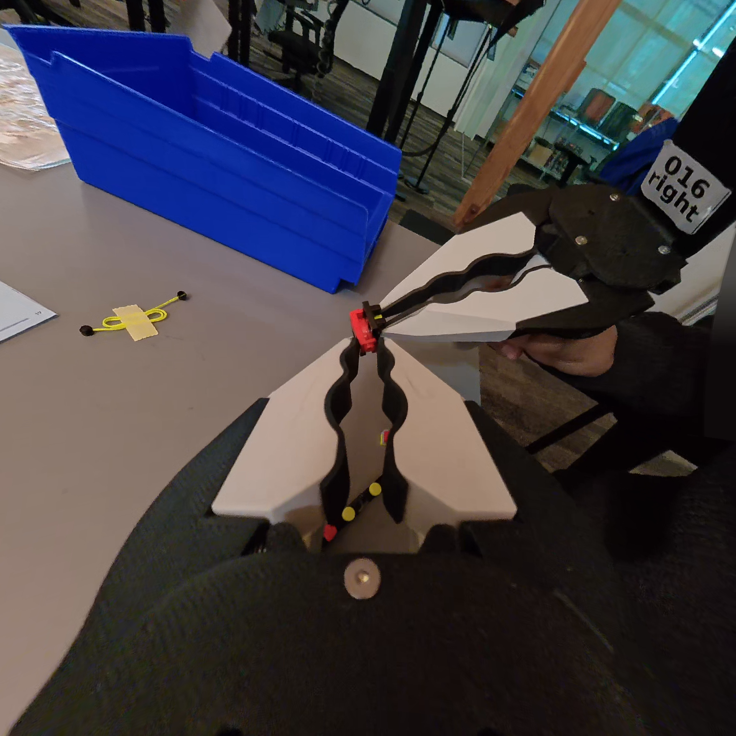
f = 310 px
- Range to the spot at (493,401)? Measure in mm. Format: JSON
- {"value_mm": 1424}
- depth of the spot at (555,694)
Measure in mm. Format: JSON
- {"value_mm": 39}
- Is the spot at (263,612) less than 23 millimeters out from the lens? Format: JSON
- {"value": false}
- Need depth of the spot at (488,4) from the camera. Measure in mm. Format: JSON
- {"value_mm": 1069}
- Compute the norm of the vector from the spot at (263,612) to the spot at (493,401). Measure in mm. Format: JSON
- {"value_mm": 1504}
- From where this photo was taken, how far away is the spot at (101,95)? Measure in mm. Format: JSON
- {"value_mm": 232}
- What is the Euclidean distance between the spot at (569,493) and the spot at (555,694)? Measure in mm. Format: JSON
- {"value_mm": 290}
- camera to the spot at (137,69) distance pls
Measure in mm. Format: JSON
- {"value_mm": 311}
